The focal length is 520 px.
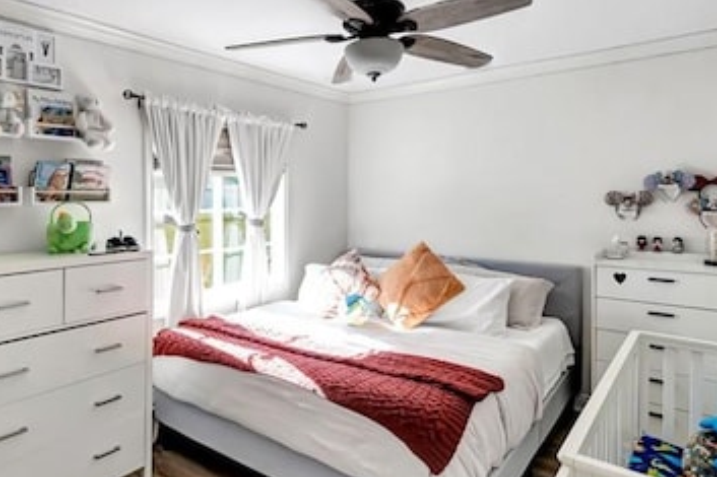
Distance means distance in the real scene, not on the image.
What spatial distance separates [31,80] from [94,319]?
1209mm

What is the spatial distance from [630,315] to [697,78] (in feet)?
4.75

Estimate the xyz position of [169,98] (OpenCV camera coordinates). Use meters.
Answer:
(-1.16, -0.86, 2.98)

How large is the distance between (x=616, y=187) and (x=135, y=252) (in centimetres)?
291

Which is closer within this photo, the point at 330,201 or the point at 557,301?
the point at 557,301

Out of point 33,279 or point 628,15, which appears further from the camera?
point 628,15

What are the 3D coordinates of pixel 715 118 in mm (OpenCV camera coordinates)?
(2036, -712, 3107)

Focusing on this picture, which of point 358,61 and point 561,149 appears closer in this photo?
point 358,61

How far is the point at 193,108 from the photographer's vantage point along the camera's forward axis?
309cm

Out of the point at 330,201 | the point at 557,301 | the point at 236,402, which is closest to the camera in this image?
the point at 236,402

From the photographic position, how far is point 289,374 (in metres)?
2.30

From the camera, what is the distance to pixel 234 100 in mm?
3455

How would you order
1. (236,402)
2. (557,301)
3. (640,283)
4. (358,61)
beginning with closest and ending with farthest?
1. (358,61)
2. (236,402)
3. (640,283)
4. (557,301)

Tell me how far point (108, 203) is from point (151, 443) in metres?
1.26

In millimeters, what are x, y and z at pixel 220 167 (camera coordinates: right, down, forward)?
(-972, -505, 3467)

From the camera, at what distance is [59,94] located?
2.46 meters

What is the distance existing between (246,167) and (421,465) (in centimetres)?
228

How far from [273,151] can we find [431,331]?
5.54ft

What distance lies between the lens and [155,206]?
3074mm

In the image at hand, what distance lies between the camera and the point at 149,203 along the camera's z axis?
2.94m

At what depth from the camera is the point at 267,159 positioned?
3696 millimetres

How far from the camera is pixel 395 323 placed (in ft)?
10.9

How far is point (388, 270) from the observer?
356 cm
